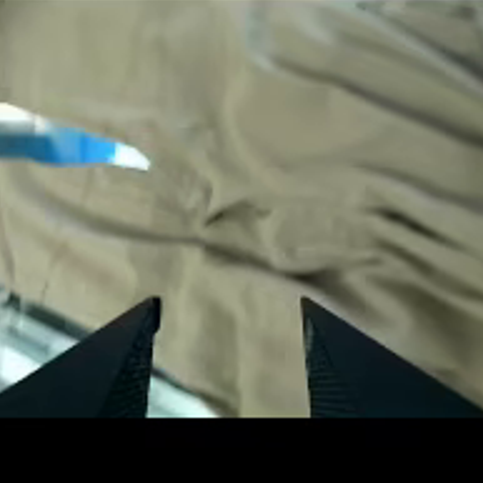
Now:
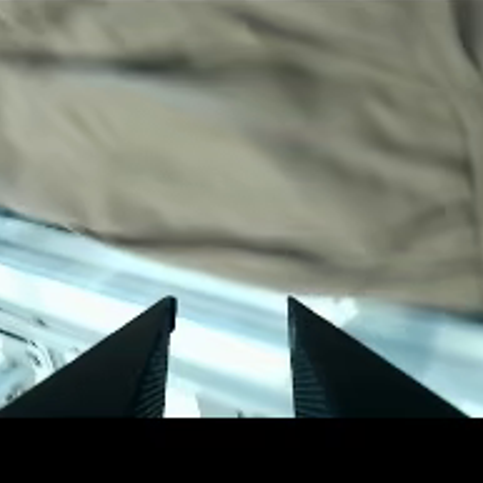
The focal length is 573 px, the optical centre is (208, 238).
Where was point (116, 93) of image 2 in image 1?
[274, 303]
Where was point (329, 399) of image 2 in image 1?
on the gripper
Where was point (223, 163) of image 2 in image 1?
hidden
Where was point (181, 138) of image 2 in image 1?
hidden
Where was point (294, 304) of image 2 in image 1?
on the gripper
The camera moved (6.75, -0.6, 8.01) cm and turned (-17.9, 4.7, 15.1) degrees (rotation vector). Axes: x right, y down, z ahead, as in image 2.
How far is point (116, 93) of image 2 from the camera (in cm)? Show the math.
Match in image 1: (274, 303)
Lens distortion: small
With the camera's turn undone = (274, 303) rotated by (17.9, -4.7, -15.1) degrees = (219, 111)
Parallax in x = 219 - 116 = 103 px
Pixels from centre = 219 - 208 = 11 px
Depth = (focal length * move right - pixels from centre * move ahead) / parallax = (573 * 6.75 - 11 * 8.01) / 103 = (3867.75 - 88.11) / 103 = 3779.64 / 103 = 36.7 cm
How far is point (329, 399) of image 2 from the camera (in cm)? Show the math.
Match in image 1: it moves with the camera, so can't triangulate
Depth ≈ 12.2 cm
